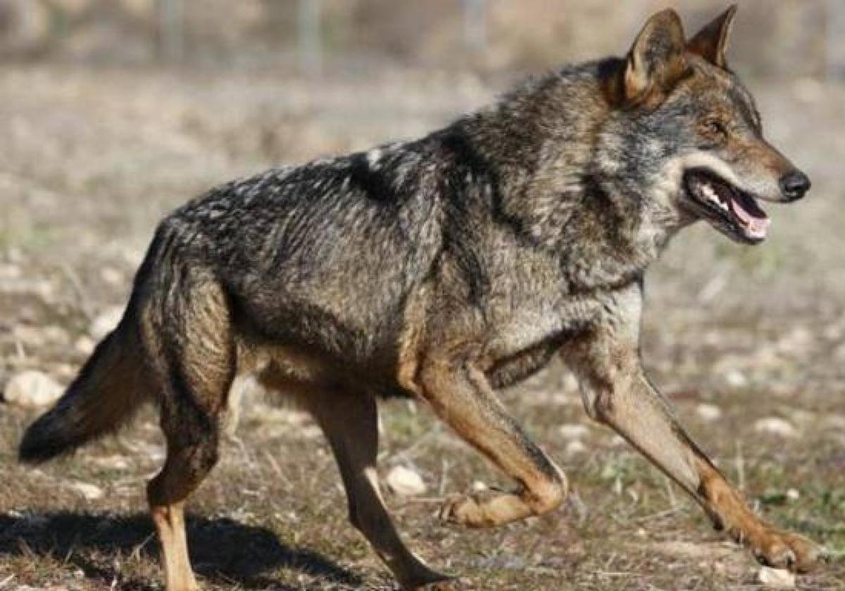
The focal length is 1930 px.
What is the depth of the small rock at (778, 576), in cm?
778.5
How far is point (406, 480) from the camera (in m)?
8.836
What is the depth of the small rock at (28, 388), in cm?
950.8
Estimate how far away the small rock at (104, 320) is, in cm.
1150.8
